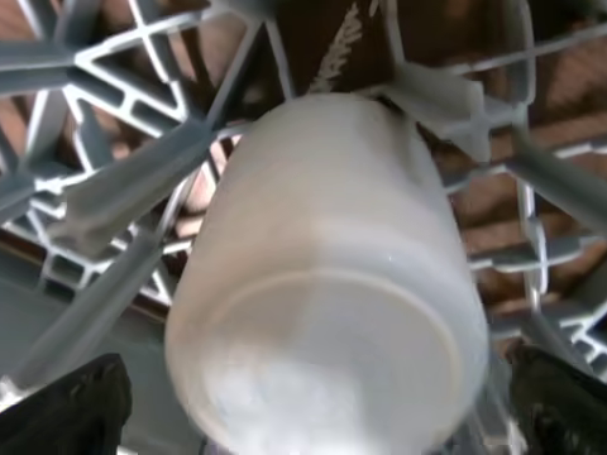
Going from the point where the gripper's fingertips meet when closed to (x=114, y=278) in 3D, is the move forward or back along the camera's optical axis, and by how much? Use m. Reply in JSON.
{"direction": "forward", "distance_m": 0.044}

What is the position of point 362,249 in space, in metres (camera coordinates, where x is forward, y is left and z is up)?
(0.073, -0.011, -0.004)

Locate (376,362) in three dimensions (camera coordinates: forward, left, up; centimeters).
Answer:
(7.4, -1.3, -2.4)

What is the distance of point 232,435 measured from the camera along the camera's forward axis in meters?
0.08

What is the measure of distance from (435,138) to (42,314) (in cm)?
17.4

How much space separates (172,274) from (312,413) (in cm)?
12.0

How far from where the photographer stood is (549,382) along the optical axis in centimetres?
7.9

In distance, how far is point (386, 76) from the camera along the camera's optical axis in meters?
0.15

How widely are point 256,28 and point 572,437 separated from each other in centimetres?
13.8

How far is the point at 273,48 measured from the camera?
14.1 cm

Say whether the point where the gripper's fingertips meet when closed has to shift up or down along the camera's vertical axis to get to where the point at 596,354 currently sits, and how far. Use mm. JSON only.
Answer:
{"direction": "down", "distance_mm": 22}

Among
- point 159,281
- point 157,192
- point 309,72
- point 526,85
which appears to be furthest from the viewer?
point 159,281

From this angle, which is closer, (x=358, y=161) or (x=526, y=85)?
(x=358, y=161)

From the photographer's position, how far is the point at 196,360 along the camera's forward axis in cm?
7.7

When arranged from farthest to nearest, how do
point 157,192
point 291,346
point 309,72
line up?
point 309,72, point 157,192, point 291,346

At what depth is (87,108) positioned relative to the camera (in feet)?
0.50

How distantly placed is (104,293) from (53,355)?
2.8 centimetres

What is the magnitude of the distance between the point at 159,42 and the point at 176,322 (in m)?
0.10

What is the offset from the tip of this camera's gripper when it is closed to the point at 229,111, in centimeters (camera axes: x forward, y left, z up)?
(5.8, 2.9, 7.7)

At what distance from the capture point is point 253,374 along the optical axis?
0.246 ft

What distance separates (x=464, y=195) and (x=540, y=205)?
0.03 meters

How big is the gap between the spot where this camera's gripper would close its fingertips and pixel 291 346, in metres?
0.03

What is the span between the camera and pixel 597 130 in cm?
14.6

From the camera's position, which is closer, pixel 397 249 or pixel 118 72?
pixel 397 249

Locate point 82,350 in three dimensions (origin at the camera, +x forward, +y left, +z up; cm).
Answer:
(11.4, 6.1, -3.4)

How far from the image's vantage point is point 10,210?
0.15 meters

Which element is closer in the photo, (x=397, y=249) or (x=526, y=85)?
(x=397, y=249)
